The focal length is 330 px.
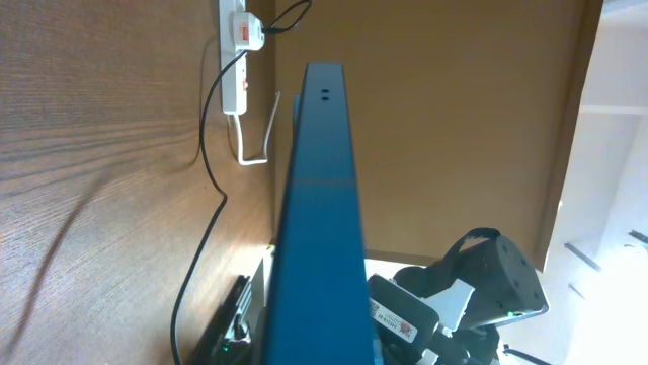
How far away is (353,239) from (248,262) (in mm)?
721

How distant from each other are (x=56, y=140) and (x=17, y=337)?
0.129 meters

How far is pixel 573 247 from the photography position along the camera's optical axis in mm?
2723

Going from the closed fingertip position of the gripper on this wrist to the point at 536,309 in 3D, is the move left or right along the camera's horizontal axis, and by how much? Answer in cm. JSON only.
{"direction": "right", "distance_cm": 14.6}

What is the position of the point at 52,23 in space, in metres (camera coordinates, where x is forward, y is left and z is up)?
(0.220, 0.184, 0.108)

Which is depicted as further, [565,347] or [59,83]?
[565,347]

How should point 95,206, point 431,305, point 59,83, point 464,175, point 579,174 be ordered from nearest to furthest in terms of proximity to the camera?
point 431,305
point 59,83
point 95,206
point 464,175
point 579,174

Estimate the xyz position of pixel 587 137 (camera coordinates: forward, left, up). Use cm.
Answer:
(247.8, -200.6, 34.8)

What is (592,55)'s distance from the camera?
808mm

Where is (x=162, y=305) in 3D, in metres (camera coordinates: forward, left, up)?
(0.379, 0.188, -0.142)

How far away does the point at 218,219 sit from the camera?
54.2 cm

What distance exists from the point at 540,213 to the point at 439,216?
0.273 m

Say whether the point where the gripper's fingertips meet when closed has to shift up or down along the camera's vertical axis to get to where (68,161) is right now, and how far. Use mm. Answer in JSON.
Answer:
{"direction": "up", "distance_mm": 49}

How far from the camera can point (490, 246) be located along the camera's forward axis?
23.4 cm

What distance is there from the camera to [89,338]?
26.8 cm

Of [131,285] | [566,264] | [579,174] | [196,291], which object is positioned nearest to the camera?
[131,285]

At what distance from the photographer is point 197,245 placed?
0.467 metres

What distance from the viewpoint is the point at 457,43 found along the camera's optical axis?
0.837 metres

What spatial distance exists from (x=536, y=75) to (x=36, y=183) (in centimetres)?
99.7

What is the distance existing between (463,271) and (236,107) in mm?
424

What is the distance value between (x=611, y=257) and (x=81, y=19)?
3611 millimetres

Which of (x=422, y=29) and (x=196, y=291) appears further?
(x=422, y=29)

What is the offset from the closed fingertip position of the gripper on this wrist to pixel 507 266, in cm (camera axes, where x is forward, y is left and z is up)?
(13.0, -12.7, -2.4)

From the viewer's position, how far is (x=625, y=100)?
200.1 cm

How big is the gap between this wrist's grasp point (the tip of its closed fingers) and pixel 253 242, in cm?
70.7

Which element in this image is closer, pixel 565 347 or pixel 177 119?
pixel 177 119

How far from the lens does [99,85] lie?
10.41 inches
